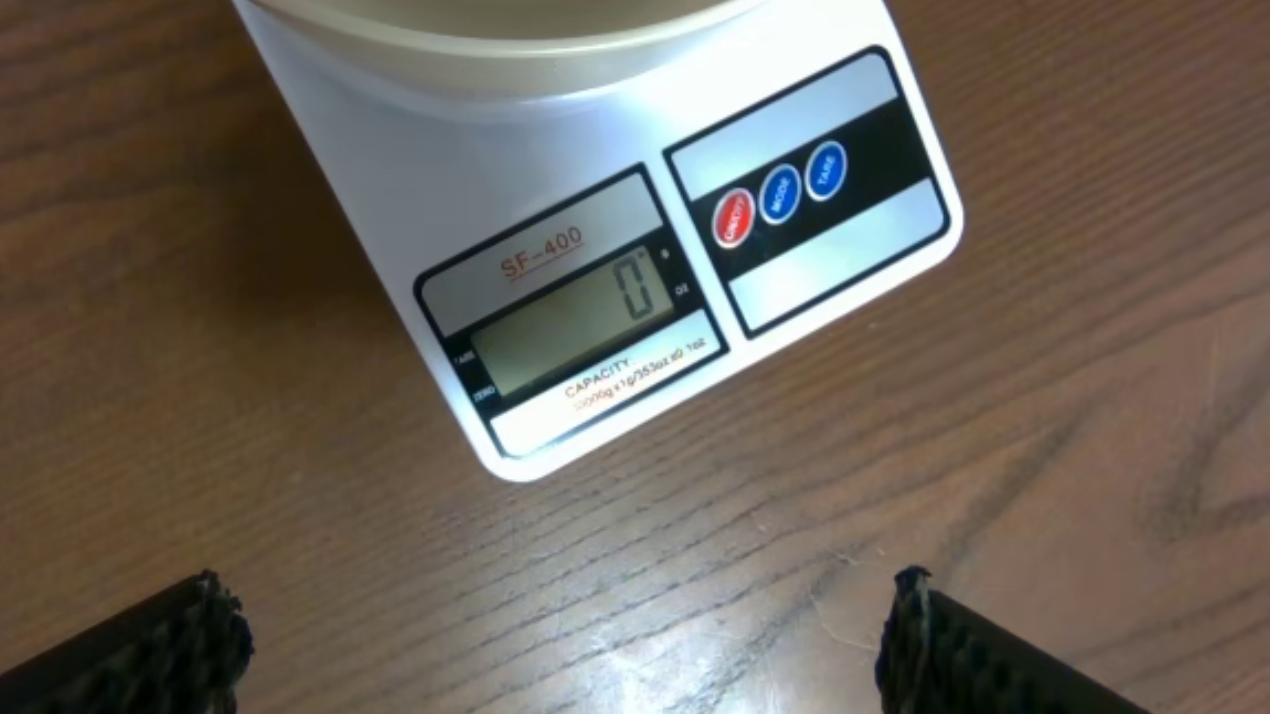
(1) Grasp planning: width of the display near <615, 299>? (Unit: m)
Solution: It measures about 0.019 m.
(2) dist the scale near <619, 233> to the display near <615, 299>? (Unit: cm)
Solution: My estimate is 1.7 cm.
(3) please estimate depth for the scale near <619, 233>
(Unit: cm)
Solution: I'd estimate 18.9 cm.
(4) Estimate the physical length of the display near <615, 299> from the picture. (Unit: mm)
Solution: Somewhere around 52 mm.
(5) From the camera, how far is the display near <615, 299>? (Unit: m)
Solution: 0.191 m, roughly.
